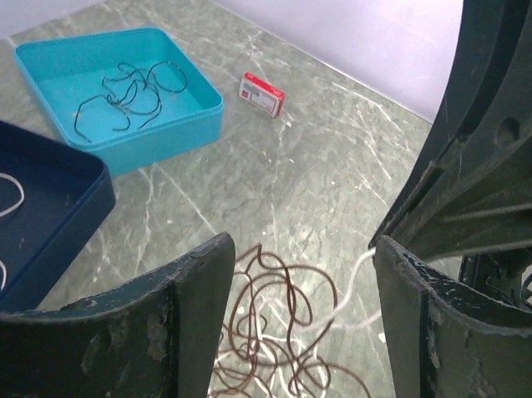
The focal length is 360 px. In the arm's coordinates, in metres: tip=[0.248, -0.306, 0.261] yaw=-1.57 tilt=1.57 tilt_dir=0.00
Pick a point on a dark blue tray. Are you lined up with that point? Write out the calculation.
Dark blue tray: at (63, 176)
Where the gripper would land if it went straight down: (239, 379)
Offset right in the image ≈ -0.226 m
Offset up in the image ≈ 0.187 m
Image right, in the arm's axes = (cos(yaw), sin(yaw)) = (cos(-1.57), sin(-1.57)) = (0.001, -1.000)
Image up, in the arm's axes = (-sin(yaw), cos(yaw)) = (1.000, 0.001)
Move = offset right * image right + offset up * image up = -0.226 * (0.001, -1.000) + 0.187 * (1.000, 0.001) = (0.187, 0.226) m
Goal = tip + move = (0.248, -0.306) + (0.187, 0.226) = (0.435, -0.080) m
Length of the move = sqrt(0.187^2 + 0.226^2) = 0.293 m
Lined up (within 0.02 m)? 0.293 >= 0.02, so no
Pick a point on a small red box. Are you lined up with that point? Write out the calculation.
Small red box: at (259, 93)
Where the gripper would land if it went straight down: (239, 379)
Offset right in the image ≈ -0.033 m (as if seen from straight overhead; perspective puts the point's pixel right of the landing spot)
Offset up in the image ≈ 0.386 m
Image right, in the arm's axes = (cos(yaw), sin(yaw)) = (cos(-1.57), sin(-1.57)) = (0.001, -1.000)
Image up, in the arm's axes = (-sin(yaw), cos(yaw)) = (1.000, 0.001)
Move = offset right * image right + offset up * image up = -0.033 * (0.001, -1.000) + 0.386 * (1.000, 0.001) = (0.386, 0.033) m
Goal = tip + move = (0.248, -0.306) + (0.386, 0.033) = (0.634, -0.273) m
Length of the move = sqrt(0.386^2 + 0.033^2) = 0.387 m
Lined up (within 0.02 m)? 0.387 >= 0.02, so no
